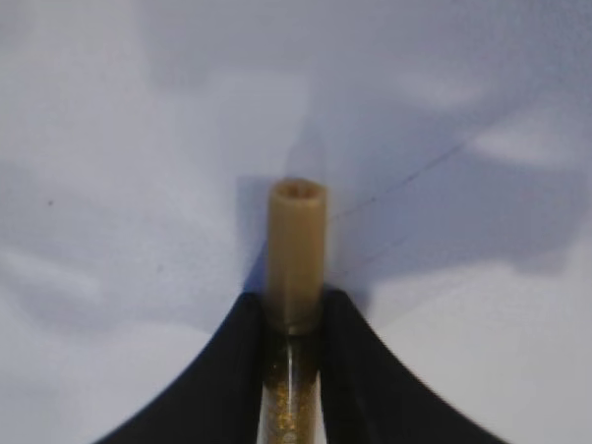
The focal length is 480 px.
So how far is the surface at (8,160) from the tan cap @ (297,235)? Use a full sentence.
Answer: Measured in 3D, the distance from the surface at (8,160) to the tan cap @ (297,235) is 6.8 cm.
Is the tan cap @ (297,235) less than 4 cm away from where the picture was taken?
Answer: No.
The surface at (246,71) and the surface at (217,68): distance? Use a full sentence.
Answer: Taking depth into account, the surface at (246,71) and the surface at (217,68) are 0.6 cm apart.
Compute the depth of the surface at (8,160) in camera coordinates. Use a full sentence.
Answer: The camera sees the surface at (8,160) at a depth of 10.9 cm.
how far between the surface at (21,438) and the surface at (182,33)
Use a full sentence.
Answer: The straight-line distance between the surface at (21,438) and the surface at (182,33) is 14.1 cm.
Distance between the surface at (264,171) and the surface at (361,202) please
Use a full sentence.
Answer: The straight-line distance between the surface at (264,171) and the surface at (361,202) is 2.3 cm.
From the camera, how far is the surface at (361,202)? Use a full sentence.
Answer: The range from the camera to the surface at (361,202) is 10.7 cm.
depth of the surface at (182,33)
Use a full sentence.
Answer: The surface at (182,33) has a depth from the camera of 9.3 cm.
